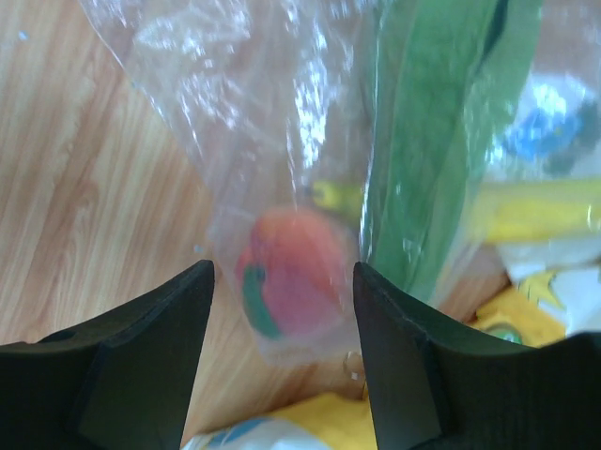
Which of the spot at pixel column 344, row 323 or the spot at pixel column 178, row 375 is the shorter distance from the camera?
That's the spot at pixel column 178, row 375.

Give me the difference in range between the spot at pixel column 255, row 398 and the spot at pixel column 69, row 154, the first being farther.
Depth difference is 6.2 centimeters.

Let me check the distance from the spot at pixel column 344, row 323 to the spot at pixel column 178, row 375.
9.5 centimeters or so.

